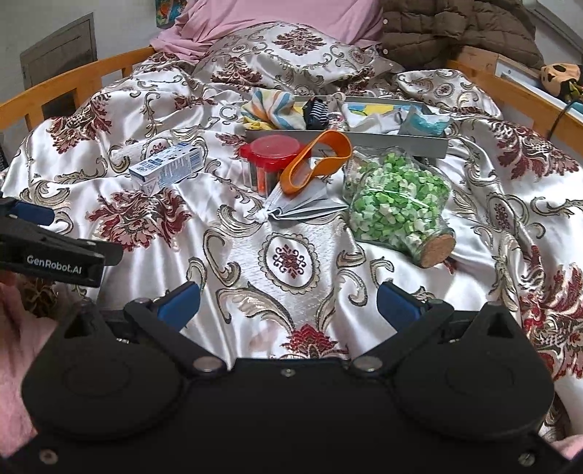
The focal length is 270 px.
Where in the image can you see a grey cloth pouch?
(304, 208)

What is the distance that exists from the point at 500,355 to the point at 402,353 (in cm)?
2.8

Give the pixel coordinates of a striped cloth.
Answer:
(273, 108)

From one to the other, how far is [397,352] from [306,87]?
0.820 meters

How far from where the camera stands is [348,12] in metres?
0.934

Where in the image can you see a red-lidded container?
(272,160)

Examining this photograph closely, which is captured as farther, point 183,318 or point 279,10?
point 279,10

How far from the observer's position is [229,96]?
2.346ft

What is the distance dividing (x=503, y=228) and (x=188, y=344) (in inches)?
16.47

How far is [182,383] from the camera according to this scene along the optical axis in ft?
0.161

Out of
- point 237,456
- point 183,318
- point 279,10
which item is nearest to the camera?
point 237,456

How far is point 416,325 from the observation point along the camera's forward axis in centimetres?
7.3

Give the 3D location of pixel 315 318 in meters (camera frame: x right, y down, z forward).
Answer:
(0.021, 0.090, 0.256)

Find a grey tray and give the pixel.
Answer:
[401,140]

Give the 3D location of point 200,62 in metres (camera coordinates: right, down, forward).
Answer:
(-0.363, -0.644, 0.871)

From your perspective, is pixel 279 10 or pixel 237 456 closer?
pixel 237 456

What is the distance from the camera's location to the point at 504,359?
4.8cm

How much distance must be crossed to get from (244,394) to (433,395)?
0.040 m

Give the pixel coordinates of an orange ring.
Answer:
(315,160)

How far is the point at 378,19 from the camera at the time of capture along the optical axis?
0.954 metres

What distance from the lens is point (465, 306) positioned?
0.240 metres

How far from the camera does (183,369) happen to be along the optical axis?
0.180ft
